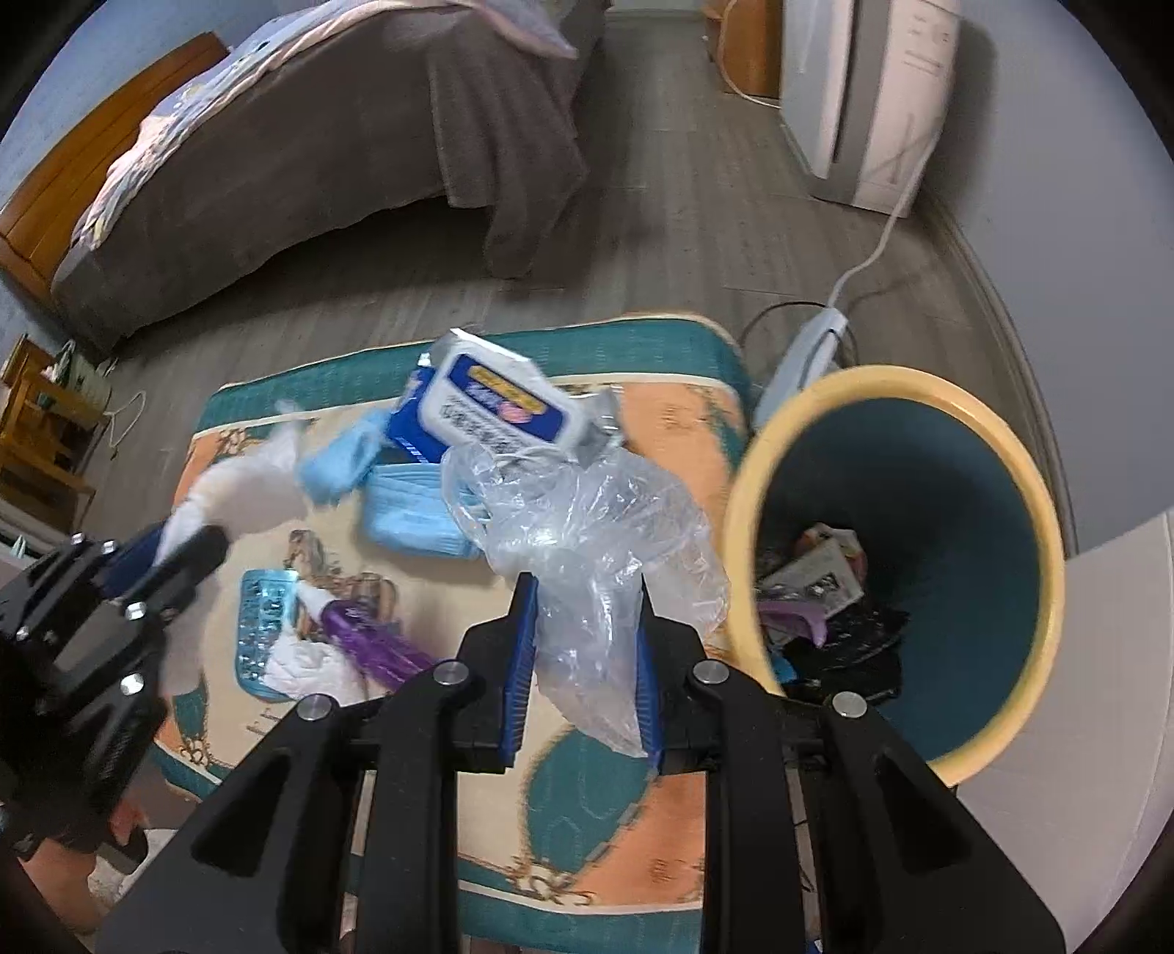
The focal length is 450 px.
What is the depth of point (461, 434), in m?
0.26
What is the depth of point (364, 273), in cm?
75.7
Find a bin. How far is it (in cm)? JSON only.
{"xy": [894, 455], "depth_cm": 28.1}
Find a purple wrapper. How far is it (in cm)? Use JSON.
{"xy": [376, 647], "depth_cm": 22.4}
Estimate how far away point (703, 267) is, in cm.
63.1
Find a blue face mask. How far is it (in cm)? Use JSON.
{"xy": [405, 514], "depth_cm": 24.9}
